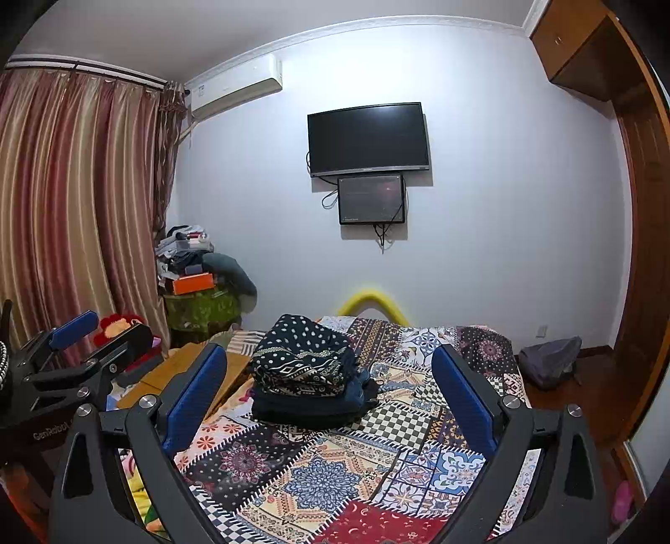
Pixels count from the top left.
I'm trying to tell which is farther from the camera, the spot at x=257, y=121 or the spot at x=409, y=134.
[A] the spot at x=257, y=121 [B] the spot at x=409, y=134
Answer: [A] the spot at x=257, y=121
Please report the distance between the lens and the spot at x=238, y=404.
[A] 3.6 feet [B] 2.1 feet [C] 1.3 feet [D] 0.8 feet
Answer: [B] 2.1 feet
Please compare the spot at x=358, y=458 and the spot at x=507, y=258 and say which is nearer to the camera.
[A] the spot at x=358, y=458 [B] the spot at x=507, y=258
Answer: [A] the spot at x=358, y=458
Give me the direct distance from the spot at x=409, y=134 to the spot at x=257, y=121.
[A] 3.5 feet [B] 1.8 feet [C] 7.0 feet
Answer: [A] 3.5 feet
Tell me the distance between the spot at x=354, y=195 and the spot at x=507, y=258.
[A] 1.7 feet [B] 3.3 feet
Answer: [B] 3.3 feet
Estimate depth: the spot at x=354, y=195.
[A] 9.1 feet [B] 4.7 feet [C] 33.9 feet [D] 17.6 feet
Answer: [B] 4.7 feet
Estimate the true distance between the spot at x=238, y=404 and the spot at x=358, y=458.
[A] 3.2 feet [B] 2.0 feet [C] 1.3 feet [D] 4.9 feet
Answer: [C] 1.3 feet
